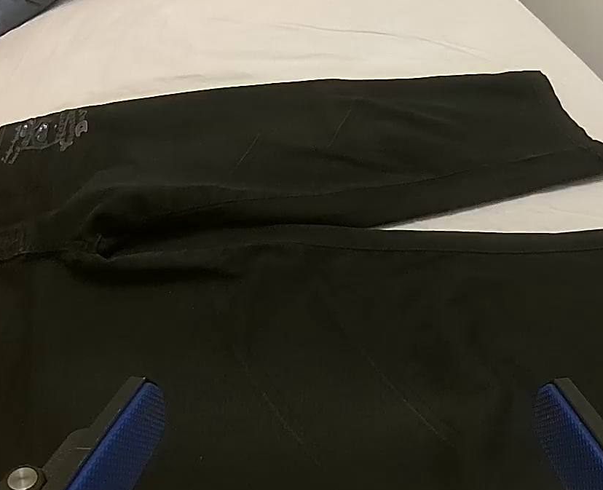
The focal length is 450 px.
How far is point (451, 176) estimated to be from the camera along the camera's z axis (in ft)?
1.44

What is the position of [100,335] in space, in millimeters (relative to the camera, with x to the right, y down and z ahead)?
(-160, 69, 329)

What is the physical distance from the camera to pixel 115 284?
358 mm

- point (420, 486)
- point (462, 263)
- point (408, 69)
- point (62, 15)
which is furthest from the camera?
point (62, 15)

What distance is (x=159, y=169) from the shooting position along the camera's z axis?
455 mm

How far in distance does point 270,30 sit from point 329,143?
32.3 centimetres

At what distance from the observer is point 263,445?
279 millimetres

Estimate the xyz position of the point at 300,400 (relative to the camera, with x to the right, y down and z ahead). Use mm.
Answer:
(-2, 106, 300)

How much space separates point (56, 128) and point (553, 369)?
1.939ft

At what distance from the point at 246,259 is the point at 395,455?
0.19 m

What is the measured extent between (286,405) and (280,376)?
0.02 meters

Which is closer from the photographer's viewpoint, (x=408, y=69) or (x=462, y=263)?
(x=462, y=263)

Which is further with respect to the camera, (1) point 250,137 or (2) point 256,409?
(1) point 250,137

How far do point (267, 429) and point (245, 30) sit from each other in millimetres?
621

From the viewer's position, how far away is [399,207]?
417 millimetres

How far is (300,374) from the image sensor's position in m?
0.31

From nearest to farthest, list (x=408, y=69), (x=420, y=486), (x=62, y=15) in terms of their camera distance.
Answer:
(x=420, y=486) < (x=408, y=69) < (x=62, y=15)

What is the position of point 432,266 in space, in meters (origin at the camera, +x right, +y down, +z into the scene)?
(0.109, 0.018, 0.370)

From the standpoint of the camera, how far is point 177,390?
30.3 centimetres

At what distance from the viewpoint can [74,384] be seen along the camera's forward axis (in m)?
0.30

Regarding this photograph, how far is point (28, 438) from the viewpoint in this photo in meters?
0.28

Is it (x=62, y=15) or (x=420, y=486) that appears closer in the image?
(x=420, y=486)

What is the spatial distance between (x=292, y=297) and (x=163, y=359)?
0.363 ft
